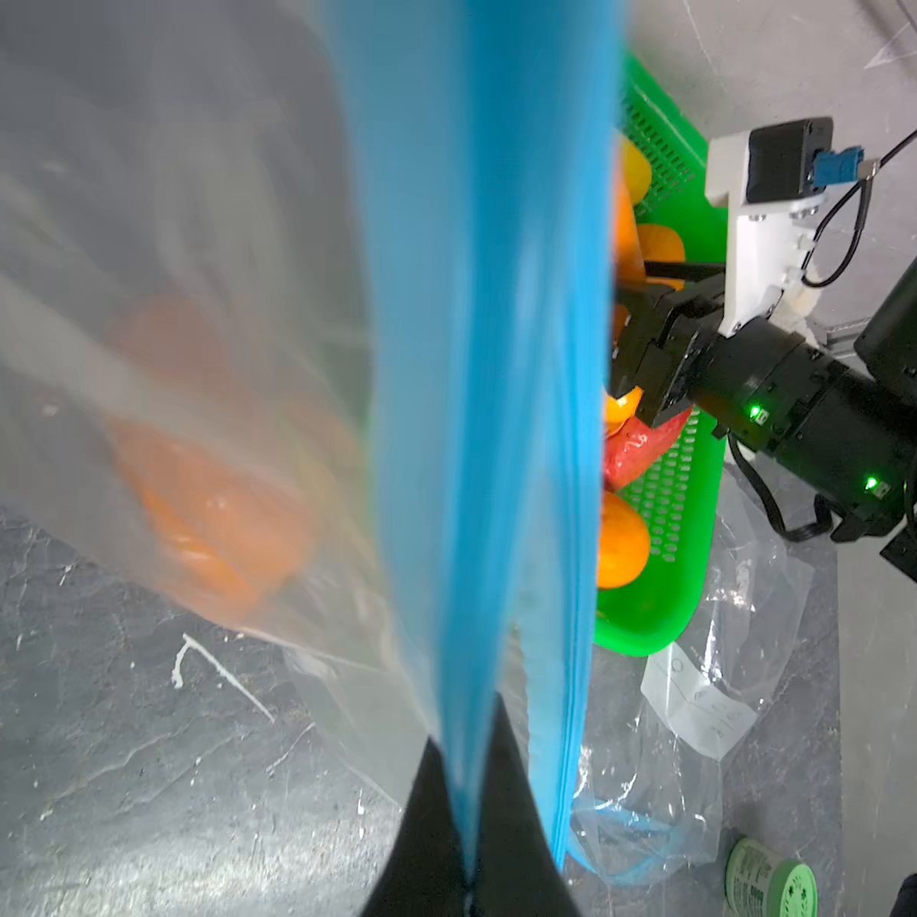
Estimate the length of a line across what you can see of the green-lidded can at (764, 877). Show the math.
Physical span ≈ 8.0 cm
Opposite edges: (725, 877), (814, 877)
Apparent span = 814 - 725 = 89 px
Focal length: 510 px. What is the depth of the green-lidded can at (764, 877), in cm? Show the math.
Depth = focal length × physical span / apparent span = 510 × 8.0 / 89 = 45.8 cm
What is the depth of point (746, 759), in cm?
53.1
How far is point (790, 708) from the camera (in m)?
0.58
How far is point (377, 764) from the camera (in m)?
0.31
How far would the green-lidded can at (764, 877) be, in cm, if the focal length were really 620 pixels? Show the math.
Depth = focal length × physical span / apparent span = 620 × 8.0 / 89 = 55.7 cm
